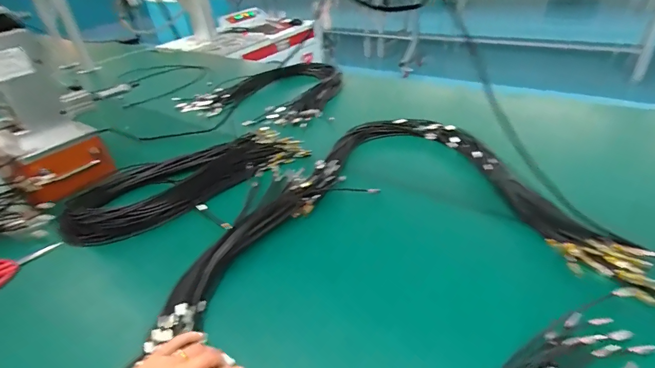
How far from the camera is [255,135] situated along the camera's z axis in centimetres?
90.6

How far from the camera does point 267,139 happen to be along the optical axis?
3.039ft

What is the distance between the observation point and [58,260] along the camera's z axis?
67.0cm

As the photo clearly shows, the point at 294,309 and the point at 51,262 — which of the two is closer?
the point at 294,309

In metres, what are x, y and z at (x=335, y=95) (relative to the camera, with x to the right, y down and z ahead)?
(0.028, -0.312, 1.264)

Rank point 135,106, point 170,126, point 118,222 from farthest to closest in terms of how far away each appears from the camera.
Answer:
point 135,106 > point 170,126 > point 118,222

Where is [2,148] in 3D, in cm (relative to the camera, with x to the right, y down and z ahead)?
(-71.6, -7.9, 79.3)

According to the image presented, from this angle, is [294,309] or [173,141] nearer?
[294,309]

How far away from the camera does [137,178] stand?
818 millimetres

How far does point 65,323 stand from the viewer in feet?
2.46

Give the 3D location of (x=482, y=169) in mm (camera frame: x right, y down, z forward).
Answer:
(317, -30, 735)

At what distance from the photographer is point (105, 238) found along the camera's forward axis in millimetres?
669

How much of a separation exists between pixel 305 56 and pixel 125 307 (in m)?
2.06

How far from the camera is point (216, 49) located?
1802 mm

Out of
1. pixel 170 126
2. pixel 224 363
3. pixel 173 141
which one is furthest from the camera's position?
pixel 170 126

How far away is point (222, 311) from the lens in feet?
1.73

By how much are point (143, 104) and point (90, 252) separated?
0.86 m

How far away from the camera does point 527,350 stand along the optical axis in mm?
415

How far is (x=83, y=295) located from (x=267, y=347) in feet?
1.47

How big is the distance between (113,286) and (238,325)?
1.257 feet

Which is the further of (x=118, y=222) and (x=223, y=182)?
(x=223, y=182)

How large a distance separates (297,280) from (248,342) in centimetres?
11.3

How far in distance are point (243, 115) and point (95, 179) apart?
0.49m
